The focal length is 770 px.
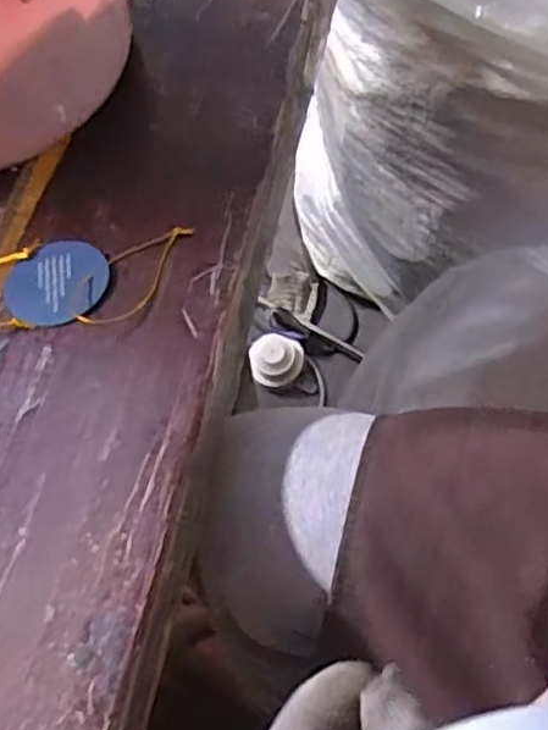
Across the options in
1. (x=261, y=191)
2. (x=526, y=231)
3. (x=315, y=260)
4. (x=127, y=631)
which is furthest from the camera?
(x=315, y=260)

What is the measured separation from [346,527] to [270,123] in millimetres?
227

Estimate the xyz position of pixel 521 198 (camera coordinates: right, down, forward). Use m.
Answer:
(0.223, -0.150, 0.690)

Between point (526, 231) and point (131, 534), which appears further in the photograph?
point (526, 231)

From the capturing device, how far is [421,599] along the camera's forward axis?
0.367m

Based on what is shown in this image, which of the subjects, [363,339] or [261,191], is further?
[363,339]

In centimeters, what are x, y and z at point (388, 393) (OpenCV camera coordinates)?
(10.9, 2.7, 73.0)

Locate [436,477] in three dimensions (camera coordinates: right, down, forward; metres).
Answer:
(0.078, 0.054, 0.370)

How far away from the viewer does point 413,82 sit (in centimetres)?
62.8

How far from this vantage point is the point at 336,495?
0.374 metres

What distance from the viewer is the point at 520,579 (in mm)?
365

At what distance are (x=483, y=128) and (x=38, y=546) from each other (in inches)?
18.95

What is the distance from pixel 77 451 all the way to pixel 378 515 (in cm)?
14.5

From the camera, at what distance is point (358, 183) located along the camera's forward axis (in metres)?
0.838

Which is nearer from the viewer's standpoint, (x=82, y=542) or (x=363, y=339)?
(x=82, y=542)

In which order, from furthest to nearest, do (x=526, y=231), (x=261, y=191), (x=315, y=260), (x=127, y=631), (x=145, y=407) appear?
(x=315, y=260) → (x=526, y=231) → (x=261, y=191) → (x=145, y=407) → (x=127, y=631)

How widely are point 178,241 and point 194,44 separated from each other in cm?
14.9

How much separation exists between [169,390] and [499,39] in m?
0.348

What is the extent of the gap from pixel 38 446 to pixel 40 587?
6.5 cm

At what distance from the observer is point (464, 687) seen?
1.216 ft

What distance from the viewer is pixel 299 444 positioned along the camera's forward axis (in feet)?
1.264

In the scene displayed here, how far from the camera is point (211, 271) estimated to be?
0.391 meters

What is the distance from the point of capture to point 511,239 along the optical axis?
0.739 meters
